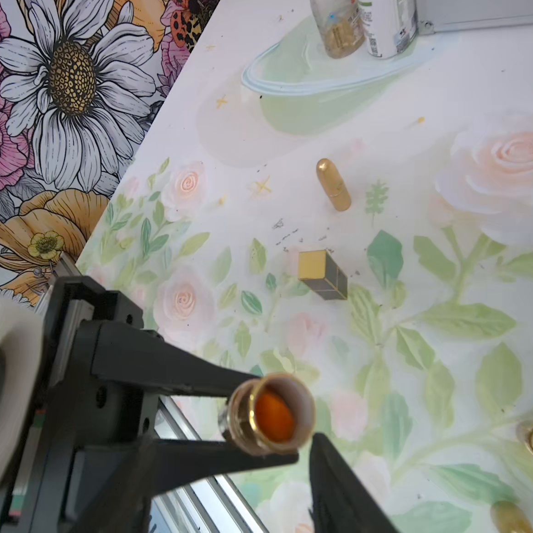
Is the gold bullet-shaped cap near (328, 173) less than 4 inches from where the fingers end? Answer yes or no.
No

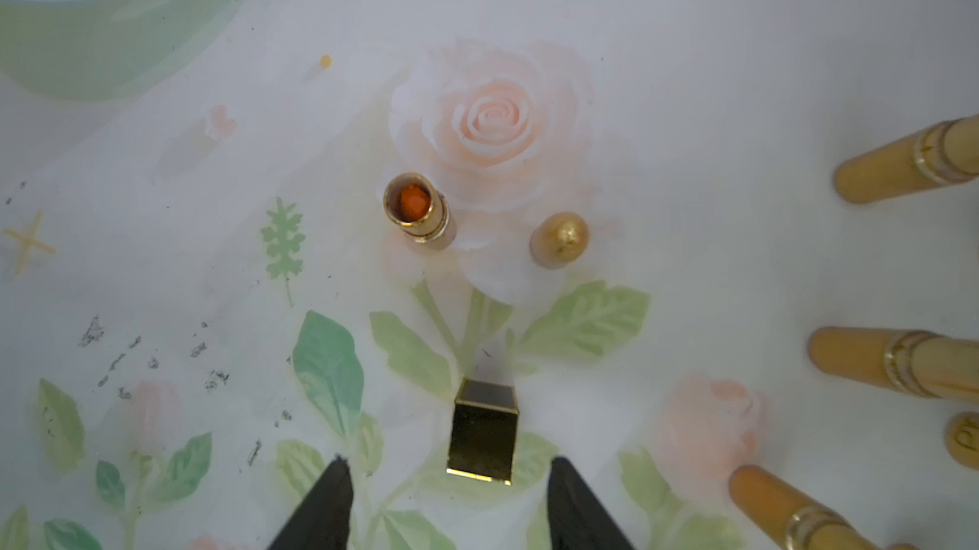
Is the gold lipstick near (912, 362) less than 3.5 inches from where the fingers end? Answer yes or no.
No

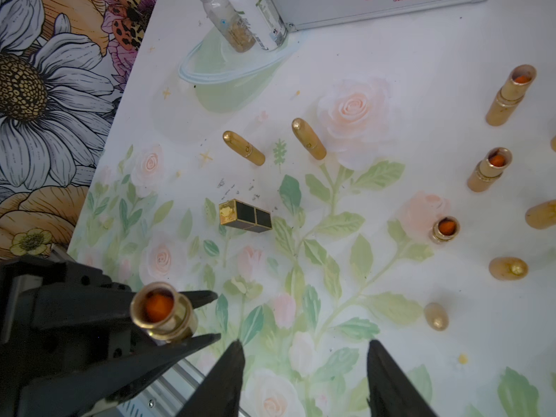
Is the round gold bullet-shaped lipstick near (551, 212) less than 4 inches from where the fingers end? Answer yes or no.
No

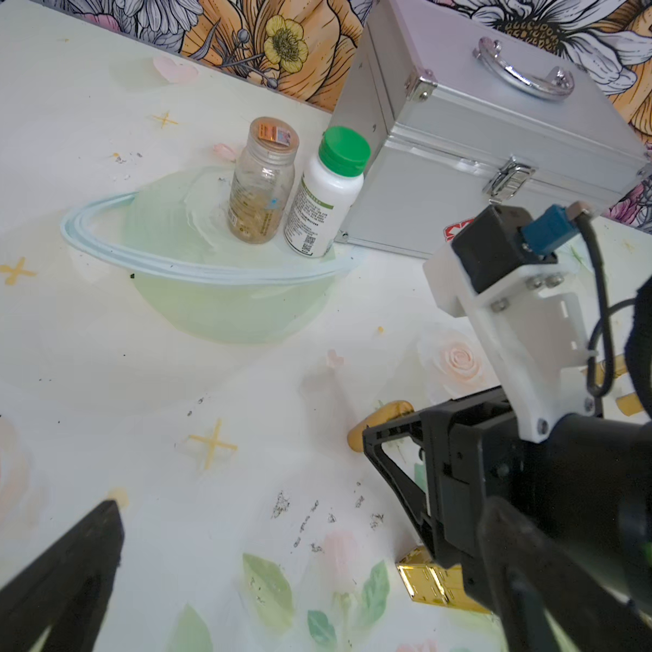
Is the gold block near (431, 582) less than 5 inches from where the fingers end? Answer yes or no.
No

